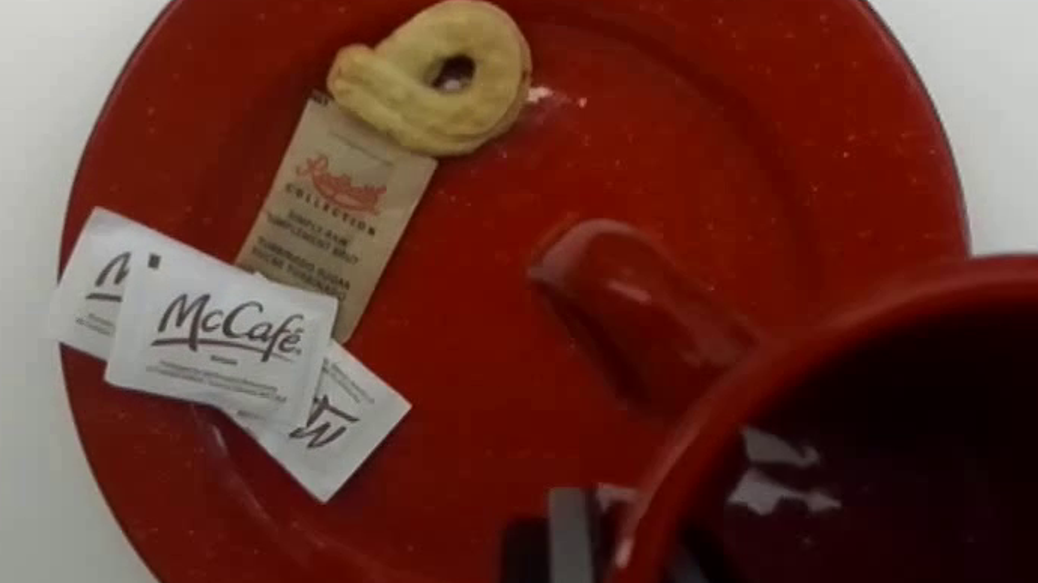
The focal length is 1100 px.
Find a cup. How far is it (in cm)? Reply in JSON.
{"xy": [1002, 507], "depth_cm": 17.7}
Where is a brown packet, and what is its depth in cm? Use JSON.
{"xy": [342, 212], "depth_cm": 33.5}
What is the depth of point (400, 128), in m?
0.32
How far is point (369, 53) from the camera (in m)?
0.31
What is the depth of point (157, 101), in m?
0.32
